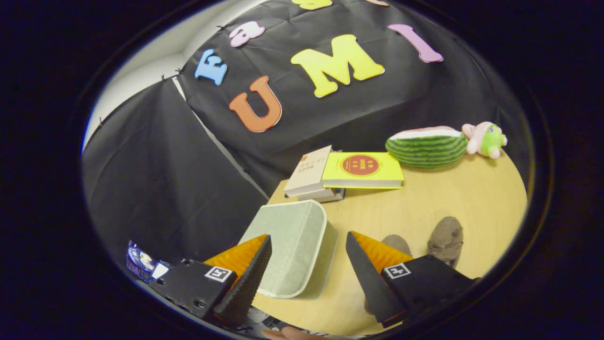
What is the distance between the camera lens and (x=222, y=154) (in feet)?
3.15

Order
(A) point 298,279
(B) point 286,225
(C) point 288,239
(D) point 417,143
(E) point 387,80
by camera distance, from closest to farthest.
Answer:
(A) point 298,279, (C) point 288,239, (B) point 286,225, (D) point 417,143, (E) point 387,80

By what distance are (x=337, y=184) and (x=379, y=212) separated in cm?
16.6

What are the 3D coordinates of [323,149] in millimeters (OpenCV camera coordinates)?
(77, -145, 716)

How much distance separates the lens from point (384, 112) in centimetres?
59.3

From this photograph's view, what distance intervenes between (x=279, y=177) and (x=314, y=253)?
801mm

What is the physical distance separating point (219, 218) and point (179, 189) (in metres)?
0.35

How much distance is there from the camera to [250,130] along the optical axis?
857 mm

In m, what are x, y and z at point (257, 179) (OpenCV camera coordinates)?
(-0.368, 0.028, 1.106)

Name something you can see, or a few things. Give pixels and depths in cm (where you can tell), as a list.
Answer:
- pink-green plush toy [486, 139]
- pale green fabric storage box [288, 245]: 26.9 cm
- wooden table [439, 203]
- watermelon plush [427, 146]: 35.4 cm

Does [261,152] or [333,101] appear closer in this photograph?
[333,101]

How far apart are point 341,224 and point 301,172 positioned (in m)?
0.29

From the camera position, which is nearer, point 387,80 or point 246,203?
point 387,80

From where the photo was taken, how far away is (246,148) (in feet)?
3.10

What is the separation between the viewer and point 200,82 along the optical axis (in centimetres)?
70.1

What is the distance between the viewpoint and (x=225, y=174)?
949 mm

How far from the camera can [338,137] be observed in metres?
0.74

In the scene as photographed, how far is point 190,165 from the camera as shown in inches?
31.46
